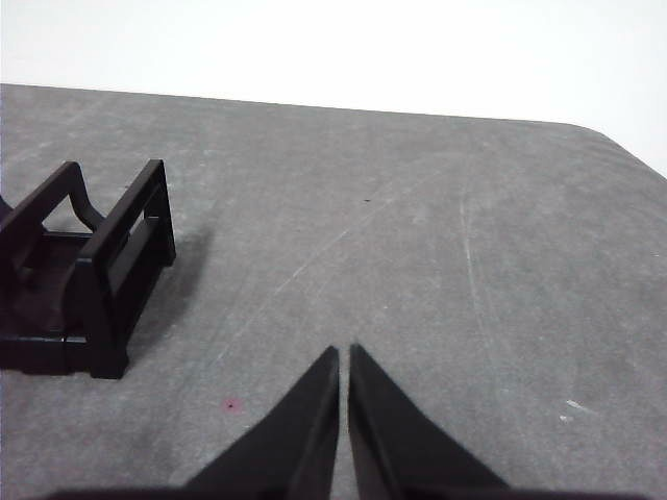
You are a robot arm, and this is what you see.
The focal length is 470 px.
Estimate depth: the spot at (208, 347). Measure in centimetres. 28.1
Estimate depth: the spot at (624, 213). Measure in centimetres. 48.8
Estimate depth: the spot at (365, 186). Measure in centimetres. 48.4
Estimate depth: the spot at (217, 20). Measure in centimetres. 63.4
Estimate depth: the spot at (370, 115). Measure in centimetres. 68.9
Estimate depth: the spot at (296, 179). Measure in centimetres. 48.3
